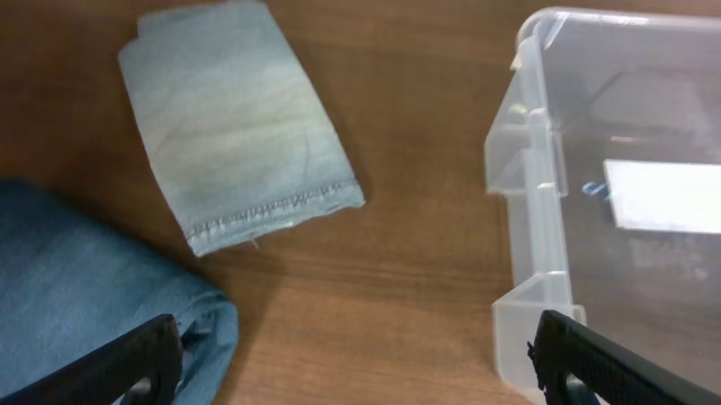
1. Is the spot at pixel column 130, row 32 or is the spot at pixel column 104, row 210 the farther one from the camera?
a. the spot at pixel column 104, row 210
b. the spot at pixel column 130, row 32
b
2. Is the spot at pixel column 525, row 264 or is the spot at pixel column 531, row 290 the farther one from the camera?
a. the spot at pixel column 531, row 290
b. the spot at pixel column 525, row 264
b
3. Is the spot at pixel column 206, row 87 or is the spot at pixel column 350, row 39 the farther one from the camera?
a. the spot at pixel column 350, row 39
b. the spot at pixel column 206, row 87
a
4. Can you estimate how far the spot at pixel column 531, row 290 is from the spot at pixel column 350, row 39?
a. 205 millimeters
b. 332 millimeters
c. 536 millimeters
b
